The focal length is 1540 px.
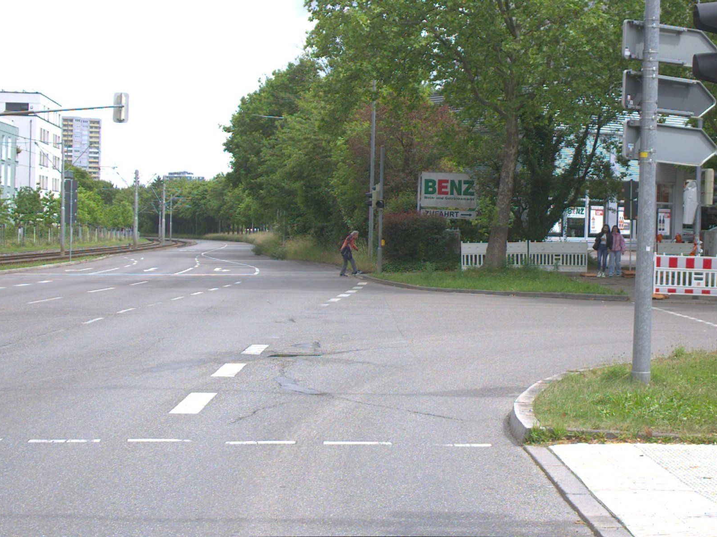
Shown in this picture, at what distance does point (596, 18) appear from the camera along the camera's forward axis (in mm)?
38947

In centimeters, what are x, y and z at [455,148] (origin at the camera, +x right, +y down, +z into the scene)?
(333, -409, 5249)

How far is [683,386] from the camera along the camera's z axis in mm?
14141

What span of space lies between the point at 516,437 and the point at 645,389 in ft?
7.90

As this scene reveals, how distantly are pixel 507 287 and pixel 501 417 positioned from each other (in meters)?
26.7

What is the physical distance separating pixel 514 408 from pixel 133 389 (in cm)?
364

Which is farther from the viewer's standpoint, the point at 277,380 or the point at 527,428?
the point at 277,380

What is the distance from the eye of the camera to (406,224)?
53.4 metres

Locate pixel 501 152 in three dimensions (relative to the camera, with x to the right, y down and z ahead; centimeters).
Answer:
(519, -418, 5566)

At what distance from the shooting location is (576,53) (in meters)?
39.9

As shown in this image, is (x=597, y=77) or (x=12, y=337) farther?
(x=597, y=77)

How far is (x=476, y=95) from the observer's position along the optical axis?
48495mm

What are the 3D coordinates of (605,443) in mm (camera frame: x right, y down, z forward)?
(1755, 1240, 10905)

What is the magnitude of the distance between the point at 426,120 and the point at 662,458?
48.0 m

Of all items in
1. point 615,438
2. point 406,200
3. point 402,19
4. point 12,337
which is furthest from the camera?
point 406,200

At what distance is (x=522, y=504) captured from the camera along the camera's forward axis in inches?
348

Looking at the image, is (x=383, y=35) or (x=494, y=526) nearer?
(x=494, y=526)

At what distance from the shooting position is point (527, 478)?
384 inches

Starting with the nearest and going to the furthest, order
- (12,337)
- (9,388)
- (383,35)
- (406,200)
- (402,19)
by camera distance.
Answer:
(9,388) < (12,337) < (402,19) < (383,35) < (406,200)

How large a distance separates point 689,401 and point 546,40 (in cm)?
3206

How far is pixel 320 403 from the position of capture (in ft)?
45.1

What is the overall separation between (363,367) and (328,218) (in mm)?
62370

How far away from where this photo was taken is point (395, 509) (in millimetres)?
8685
